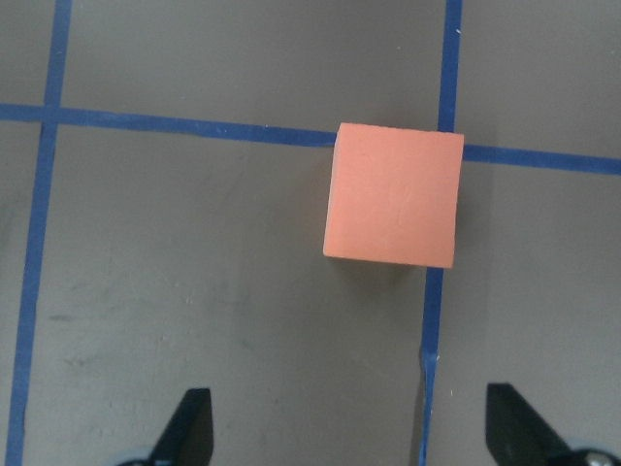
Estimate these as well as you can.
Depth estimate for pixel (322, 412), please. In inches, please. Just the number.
10.4
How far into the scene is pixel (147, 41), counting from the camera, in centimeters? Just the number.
27.0
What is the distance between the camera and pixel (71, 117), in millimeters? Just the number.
268
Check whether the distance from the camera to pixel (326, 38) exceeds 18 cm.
yes
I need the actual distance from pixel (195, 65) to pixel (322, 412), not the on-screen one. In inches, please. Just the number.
8.6
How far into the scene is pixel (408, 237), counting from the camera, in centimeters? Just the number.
20.9
